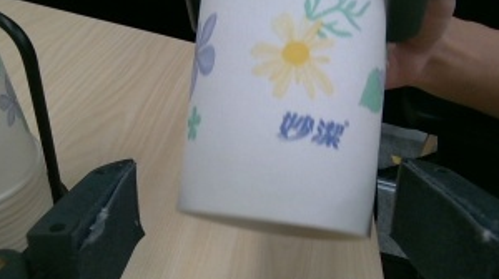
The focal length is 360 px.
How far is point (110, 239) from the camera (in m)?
0.08
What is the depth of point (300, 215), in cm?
8.7
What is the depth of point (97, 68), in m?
0.40
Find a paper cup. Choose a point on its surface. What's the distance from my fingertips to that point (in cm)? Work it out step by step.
Where the fingertips would meet: pixel (262, 181), depth ~ 11.4 cm
Paper cup: pixel (288, 70), depth ~ 8.5 cm
Forward = object depth - fingertip depth = 8.5 - 11.4 = -2.9 cm
Right of the fingertips ~ 0.4 cm
Down from the fingertips ~ -2.8 cm
Distance = sqrt(forward**2 + right**2 + down**2) = sqrt((-2.9)**2 + 0.4**2 + (-2.8)**2) = 4.1 cm
